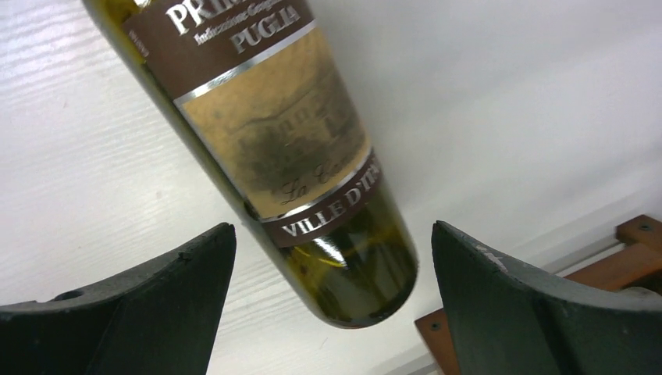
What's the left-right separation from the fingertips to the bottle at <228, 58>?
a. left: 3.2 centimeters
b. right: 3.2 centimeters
a
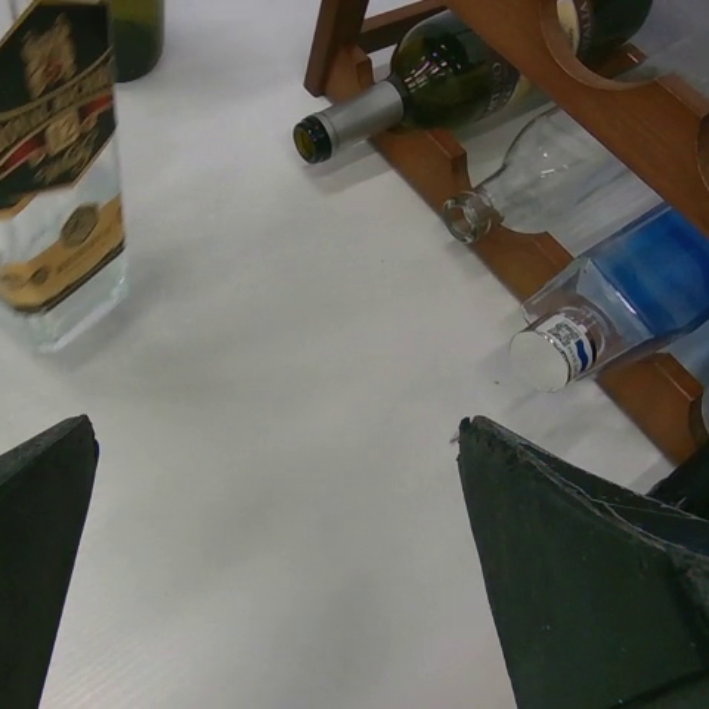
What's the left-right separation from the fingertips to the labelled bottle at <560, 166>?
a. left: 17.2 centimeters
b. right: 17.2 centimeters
b
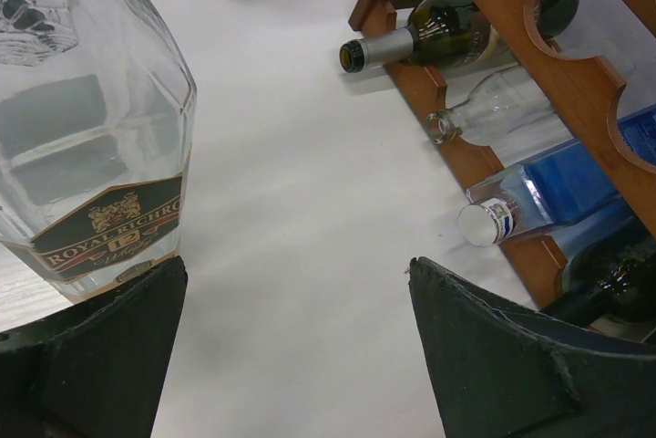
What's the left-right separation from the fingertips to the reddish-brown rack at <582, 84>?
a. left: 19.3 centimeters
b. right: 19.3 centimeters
b
